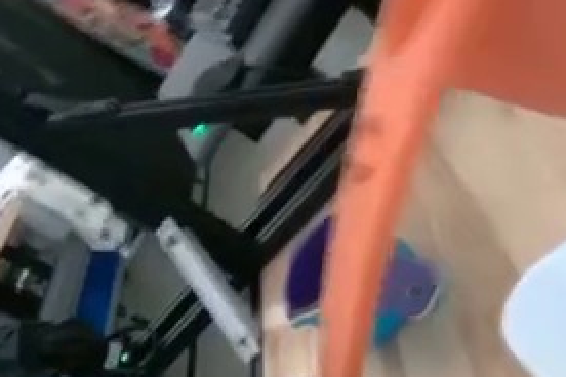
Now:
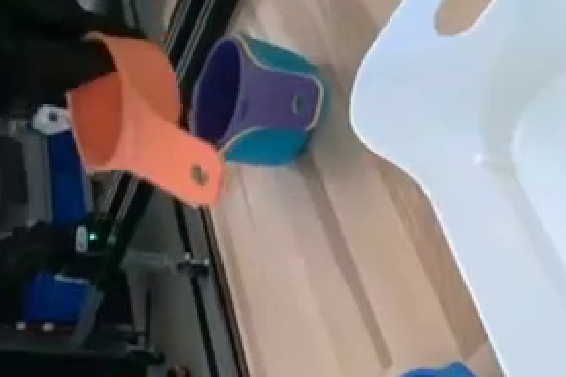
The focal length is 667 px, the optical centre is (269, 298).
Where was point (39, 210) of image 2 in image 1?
[58, 318]
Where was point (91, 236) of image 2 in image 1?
[123, 354]
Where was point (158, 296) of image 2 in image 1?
out of view
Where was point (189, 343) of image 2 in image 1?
out of view
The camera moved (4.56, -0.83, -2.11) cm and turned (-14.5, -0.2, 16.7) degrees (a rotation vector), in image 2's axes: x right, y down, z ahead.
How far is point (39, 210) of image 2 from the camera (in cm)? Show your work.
Match in image 1: (58, 318)
Lens distortion: small
Corrected for the turn = (58, 318) rotated by (14.5, 0.2, -16.7) degrees = (48, 210)
Shift in x = 48 - 39 = 9 px, too small to triangulate
Depth by eye ≈ 251.0 cm
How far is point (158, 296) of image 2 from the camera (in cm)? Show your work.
Match in image 1: out of view, so can't triangulate
Depth by eye ≈ 306.9 cm
